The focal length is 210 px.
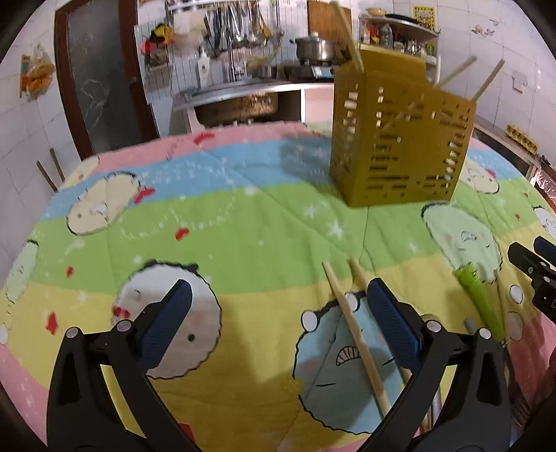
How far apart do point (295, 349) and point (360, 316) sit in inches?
1.88

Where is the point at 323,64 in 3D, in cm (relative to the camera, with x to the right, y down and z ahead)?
(27.8, -95.3, 103.5)

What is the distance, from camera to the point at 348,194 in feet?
0.67

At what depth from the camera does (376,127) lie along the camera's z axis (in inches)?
6.02

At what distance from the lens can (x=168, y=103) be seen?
45.12 inches

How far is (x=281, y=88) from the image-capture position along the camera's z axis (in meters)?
0.88

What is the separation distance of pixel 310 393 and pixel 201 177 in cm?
24.7

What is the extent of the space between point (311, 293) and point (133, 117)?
1581mm

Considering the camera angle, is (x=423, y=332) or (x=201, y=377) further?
(x=201, y=377)

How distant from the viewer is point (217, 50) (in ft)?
3.27

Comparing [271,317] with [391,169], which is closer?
[271,317]

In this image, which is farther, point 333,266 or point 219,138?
point 219,138

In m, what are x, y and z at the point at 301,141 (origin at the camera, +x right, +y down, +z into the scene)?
(0.035, -0.120, 0.308)

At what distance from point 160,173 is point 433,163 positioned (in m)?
0.34

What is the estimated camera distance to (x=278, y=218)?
0.19 m

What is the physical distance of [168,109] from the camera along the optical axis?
3.854 feet

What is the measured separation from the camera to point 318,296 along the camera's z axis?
14.0 centimetres
